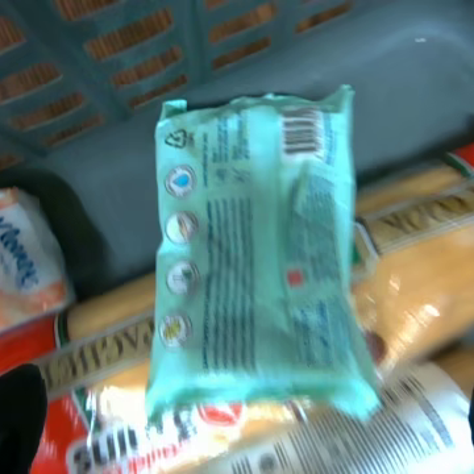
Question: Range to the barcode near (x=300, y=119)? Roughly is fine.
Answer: 16 centimeters.

